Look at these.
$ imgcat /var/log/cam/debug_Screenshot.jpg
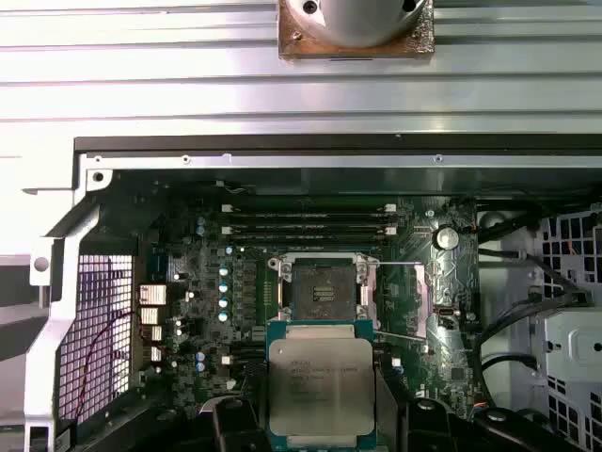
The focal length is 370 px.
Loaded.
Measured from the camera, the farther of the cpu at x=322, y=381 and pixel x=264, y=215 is pixel x=264, y=215.
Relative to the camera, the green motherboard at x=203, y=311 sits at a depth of 34.7 cm.
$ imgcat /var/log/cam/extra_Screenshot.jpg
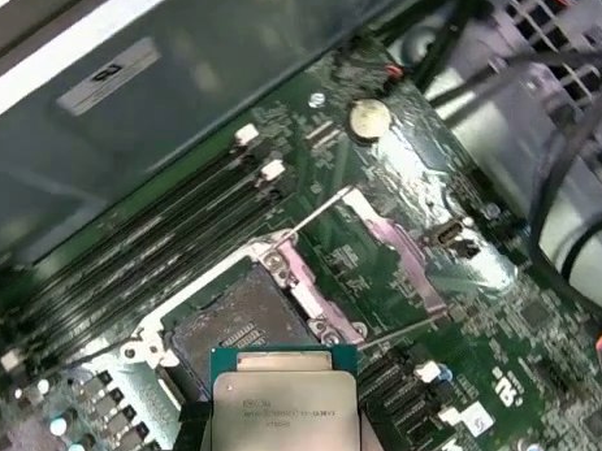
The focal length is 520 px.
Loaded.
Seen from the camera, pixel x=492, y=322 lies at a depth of 25.6 cm.
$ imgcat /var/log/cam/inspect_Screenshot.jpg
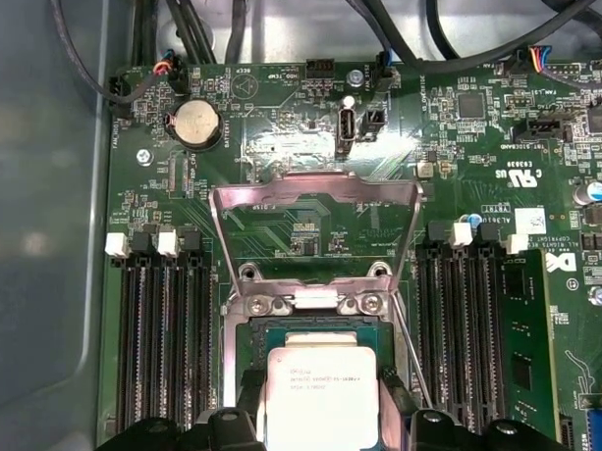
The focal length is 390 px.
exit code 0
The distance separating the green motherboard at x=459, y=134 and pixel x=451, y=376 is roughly 10.4 cm.
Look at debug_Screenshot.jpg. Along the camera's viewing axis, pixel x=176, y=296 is 34.8 cm out.
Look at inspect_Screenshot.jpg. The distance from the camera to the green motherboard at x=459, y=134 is 17.4 cm.
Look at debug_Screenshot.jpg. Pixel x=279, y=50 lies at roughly 37.5 cm from the camera.
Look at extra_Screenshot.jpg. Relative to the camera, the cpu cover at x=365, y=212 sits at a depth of 25.5 cm.
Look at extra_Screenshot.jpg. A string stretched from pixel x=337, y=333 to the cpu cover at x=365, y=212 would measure 6.0 cm.
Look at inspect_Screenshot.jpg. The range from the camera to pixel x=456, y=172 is 17.2 cm.
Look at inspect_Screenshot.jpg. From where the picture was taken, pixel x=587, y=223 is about 16.8 cm away.
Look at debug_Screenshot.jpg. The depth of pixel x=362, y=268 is 33.9 cm.
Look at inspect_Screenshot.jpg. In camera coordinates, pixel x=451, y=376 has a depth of 15.8 cm.
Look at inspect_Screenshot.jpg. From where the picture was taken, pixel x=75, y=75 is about 15.2 cm away.
